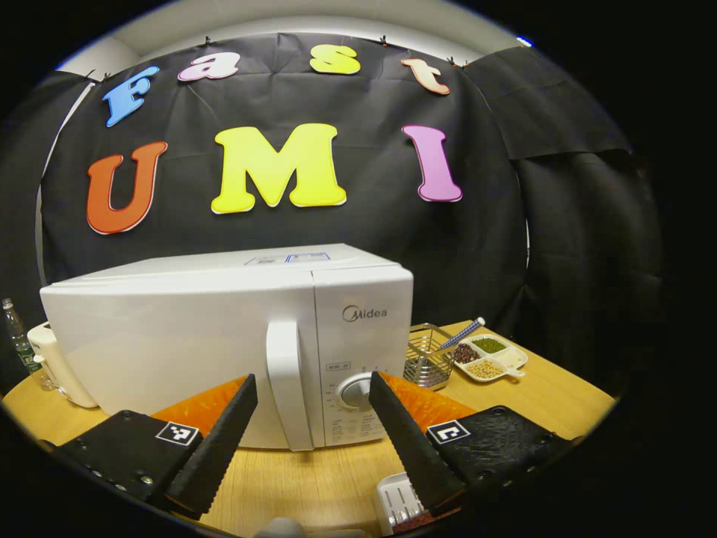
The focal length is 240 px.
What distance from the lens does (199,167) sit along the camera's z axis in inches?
17.62

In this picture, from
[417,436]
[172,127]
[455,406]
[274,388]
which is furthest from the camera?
[172,127]

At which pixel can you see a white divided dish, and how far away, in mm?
[490, 357], 365 mm

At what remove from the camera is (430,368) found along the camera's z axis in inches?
13.21

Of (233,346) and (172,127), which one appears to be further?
(172,127)

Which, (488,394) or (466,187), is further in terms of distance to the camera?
(466,187)

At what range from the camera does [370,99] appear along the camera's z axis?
0.569m

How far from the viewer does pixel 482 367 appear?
0.345m

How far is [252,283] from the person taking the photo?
5.54 inches

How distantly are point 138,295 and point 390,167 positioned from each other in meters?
0.637

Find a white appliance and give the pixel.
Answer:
(58, 362)

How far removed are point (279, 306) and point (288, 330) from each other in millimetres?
18

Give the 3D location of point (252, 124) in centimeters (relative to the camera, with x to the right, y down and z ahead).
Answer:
(-25.9, -44.5, 48.1)

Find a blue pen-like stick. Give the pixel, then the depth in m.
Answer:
(463, 334), 0.296 m

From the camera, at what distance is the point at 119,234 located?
372 millimetres

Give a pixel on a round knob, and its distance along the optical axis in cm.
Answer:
(357, 391), 16.6 cm

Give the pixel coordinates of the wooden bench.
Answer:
(305, 478)

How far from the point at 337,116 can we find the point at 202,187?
0.429 metres

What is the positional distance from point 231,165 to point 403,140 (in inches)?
19.06

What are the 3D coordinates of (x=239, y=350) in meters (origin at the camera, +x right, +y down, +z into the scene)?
(-0.080, 0.064, 0.141)

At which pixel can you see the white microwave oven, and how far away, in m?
(226,344), 0.138 m

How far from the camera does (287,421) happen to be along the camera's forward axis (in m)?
0.138

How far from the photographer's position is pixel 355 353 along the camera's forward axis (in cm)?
16.1
